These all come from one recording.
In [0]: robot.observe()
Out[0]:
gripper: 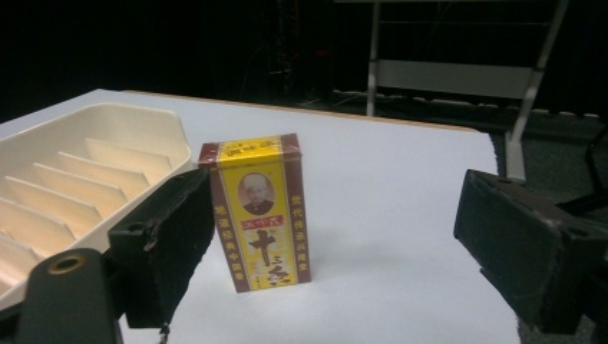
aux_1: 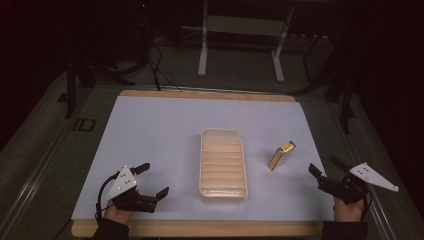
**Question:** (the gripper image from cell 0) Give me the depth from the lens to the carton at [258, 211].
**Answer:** roughly 8.0 inches

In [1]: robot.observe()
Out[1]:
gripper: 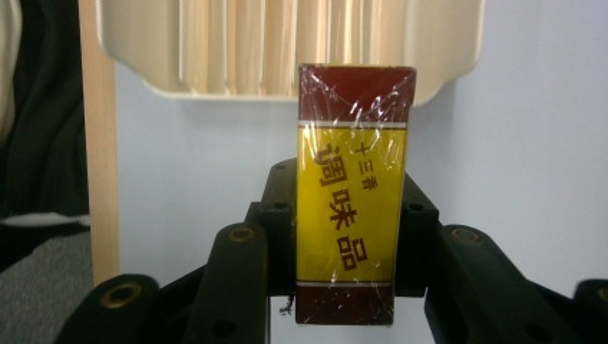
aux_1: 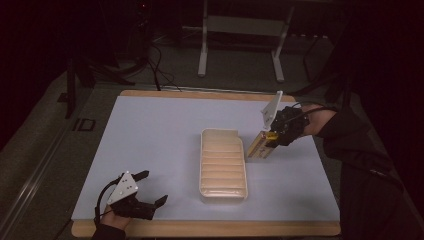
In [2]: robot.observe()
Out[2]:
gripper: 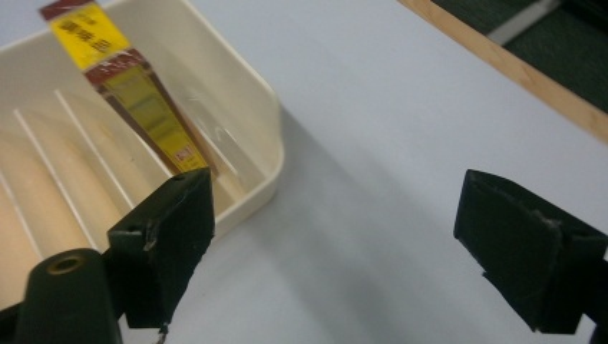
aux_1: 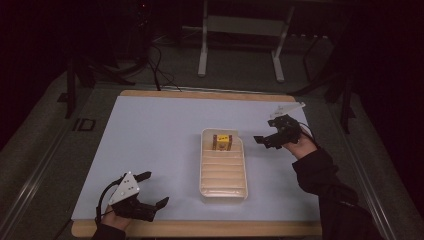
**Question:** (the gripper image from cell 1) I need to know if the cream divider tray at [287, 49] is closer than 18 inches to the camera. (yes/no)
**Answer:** yes

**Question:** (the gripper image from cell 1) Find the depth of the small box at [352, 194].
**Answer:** roughly 3.0 inches

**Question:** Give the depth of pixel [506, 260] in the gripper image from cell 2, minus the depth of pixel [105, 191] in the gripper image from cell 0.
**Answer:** -7.8 inches

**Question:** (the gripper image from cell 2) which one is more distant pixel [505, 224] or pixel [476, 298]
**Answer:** pixel [476, 298]

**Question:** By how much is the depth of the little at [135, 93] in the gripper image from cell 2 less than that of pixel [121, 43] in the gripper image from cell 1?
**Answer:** 2.4 inches

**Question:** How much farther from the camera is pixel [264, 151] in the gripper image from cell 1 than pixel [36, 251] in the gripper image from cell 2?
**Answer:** 3.2 inches

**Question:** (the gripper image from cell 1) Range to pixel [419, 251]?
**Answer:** roughly 3.1 inches

